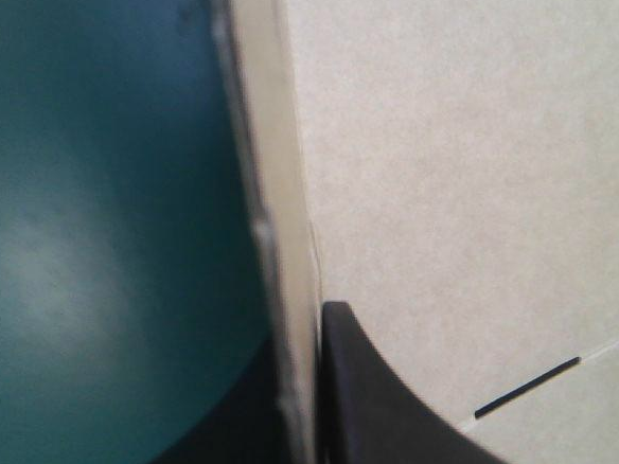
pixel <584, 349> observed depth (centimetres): 24.6
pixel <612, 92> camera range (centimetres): 22.2
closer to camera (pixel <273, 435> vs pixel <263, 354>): pixel <273, 435>
